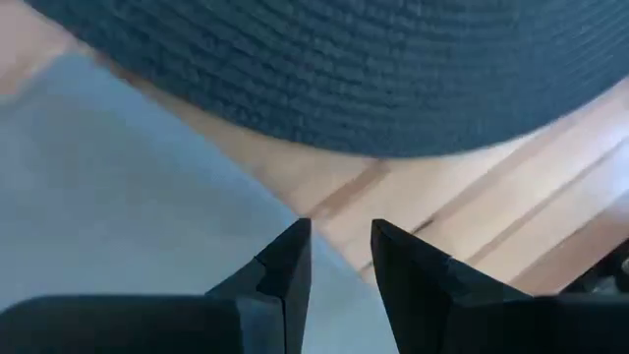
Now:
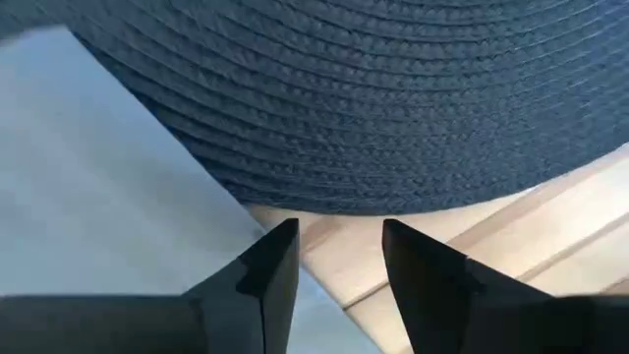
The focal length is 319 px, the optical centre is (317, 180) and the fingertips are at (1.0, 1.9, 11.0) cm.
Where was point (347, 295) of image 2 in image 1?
[360, 260]
